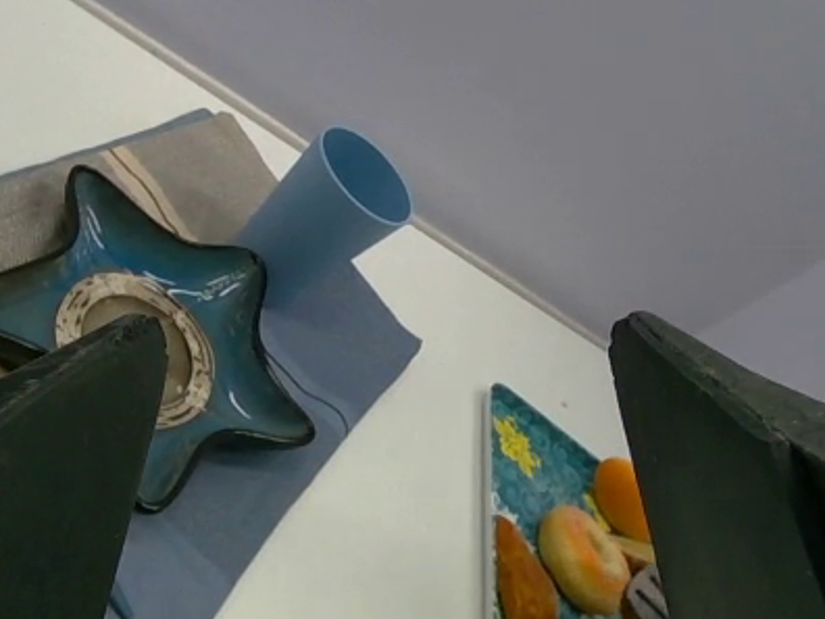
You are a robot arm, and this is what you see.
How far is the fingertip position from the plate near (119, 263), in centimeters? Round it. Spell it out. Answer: Forty centimetres
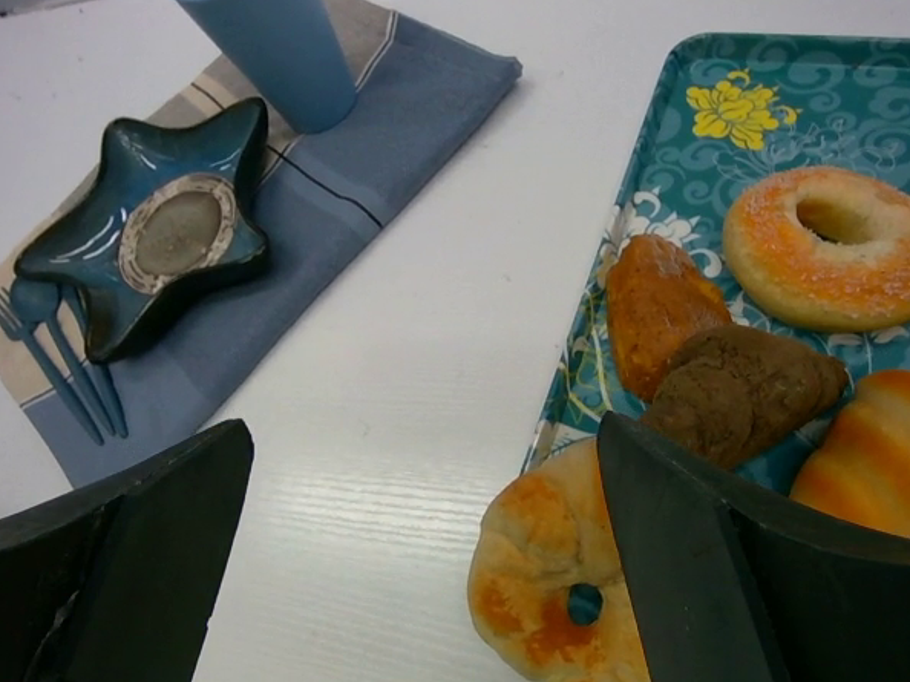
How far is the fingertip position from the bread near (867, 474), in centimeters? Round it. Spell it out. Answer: Eighteen centimetres
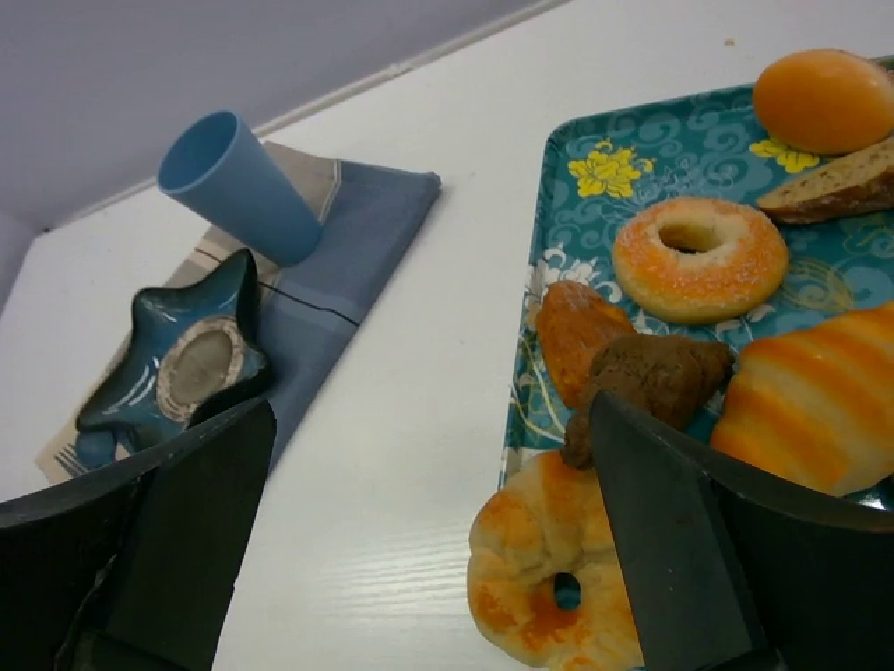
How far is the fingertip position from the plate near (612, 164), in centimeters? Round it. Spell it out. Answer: Thirty-three centimetres
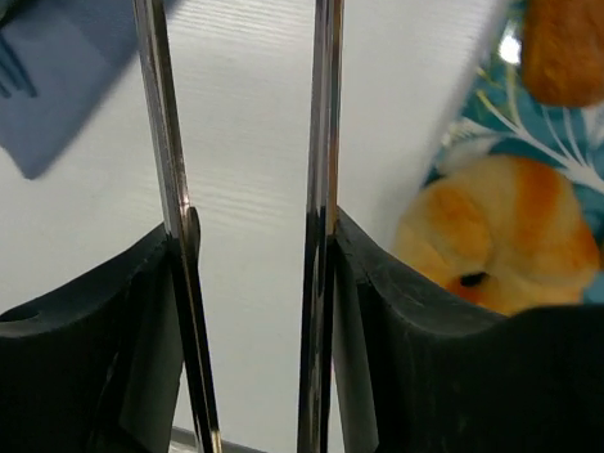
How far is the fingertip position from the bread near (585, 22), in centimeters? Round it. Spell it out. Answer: Twenty-one centimetres
